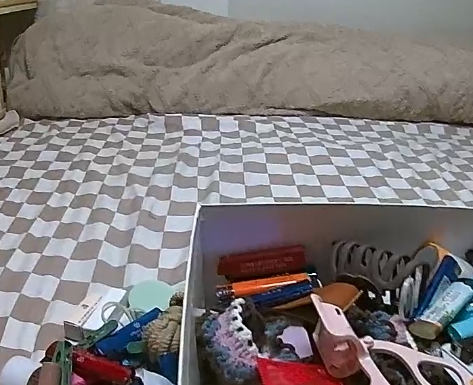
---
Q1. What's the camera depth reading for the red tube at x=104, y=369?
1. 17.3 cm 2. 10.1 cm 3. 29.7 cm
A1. 3. 29.7 cm

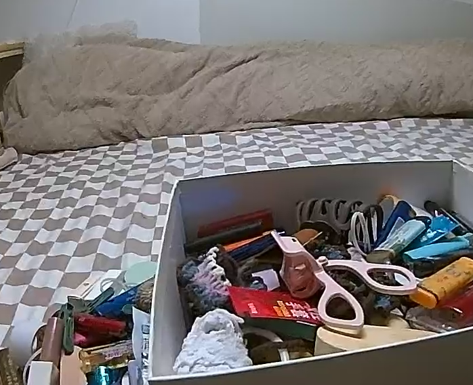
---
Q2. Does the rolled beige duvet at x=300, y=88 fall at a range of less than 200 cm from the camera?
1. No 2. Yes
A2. 2. Yes

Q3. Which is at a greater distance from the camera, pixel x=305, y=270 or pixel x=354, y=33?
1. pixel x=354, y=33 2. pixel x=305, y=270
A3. 1. pixel x=354, y=33

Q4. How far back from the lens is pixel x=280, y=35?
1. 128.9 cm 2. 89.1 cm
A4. 1. 128.9 cm

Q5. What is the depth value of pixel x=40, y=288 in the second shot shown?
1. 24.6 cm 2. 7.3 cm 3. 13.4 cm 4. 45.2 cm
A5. 4. 45.2 cm

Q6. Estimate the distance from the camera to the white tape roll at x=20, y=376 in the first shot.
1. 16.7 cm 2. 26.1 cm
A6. 2. 26.1 cm

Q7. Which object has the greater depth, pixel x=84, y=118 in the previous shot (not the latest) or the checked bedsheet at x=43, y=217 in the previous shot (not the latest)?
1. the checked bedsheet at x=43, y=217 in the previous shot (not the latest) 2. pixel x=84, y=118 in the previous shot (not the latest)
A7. 2. pixel x=84, y=118 in the previous shot (not the latest)

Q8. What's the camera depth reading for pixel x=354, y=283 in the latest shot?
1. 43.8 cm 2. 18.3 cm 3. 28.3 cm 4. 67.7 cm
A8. 3. 28.3 cm

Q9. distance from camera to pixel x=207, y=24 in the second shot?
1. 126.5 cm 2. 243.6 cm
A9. 1. 126.5 cm

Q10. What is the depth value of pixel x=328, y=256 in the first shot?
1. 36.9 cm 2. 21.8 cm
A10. 1. 36.9 cm

